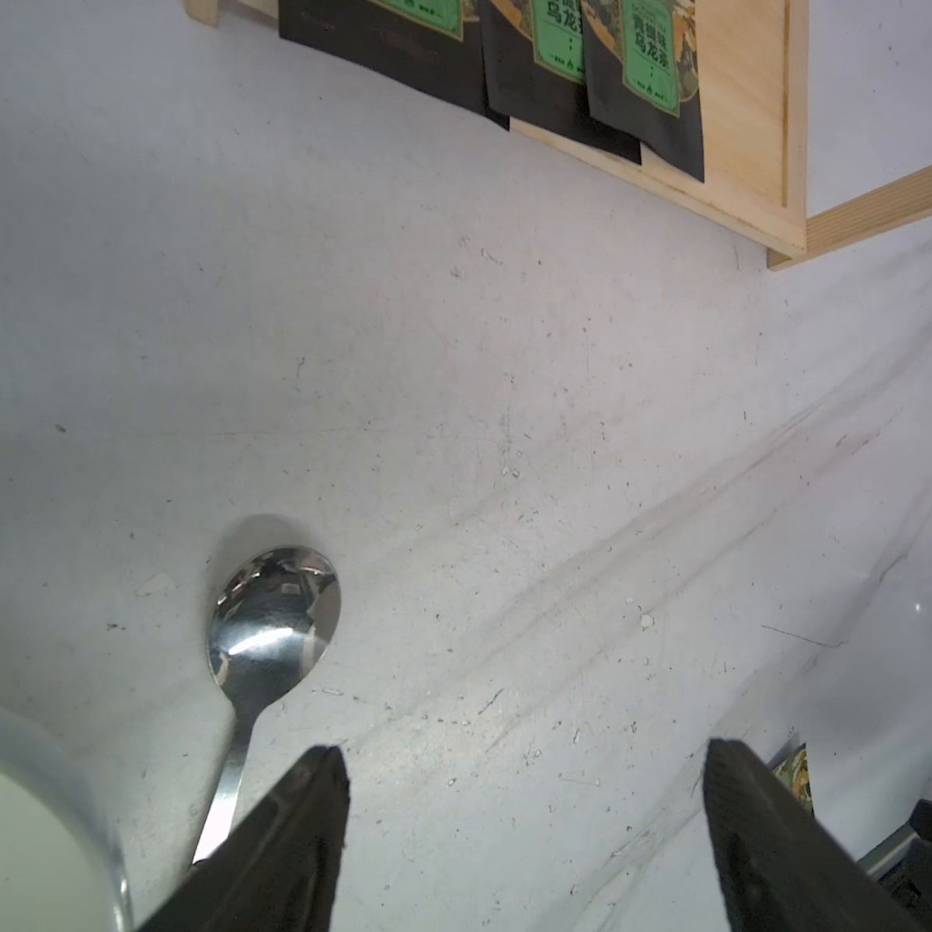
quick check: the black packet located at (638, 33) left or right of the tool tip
right
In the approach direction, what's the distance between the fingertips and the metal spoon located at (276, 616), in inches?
2.2 inches
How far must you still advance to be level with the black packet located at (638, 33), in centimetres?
22.0 centimetres
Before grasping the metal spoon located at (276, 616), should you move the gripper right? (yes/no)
no
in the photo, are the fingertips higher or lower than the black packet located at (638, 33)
lower
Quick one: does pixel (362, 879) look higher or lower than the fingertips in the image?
lower
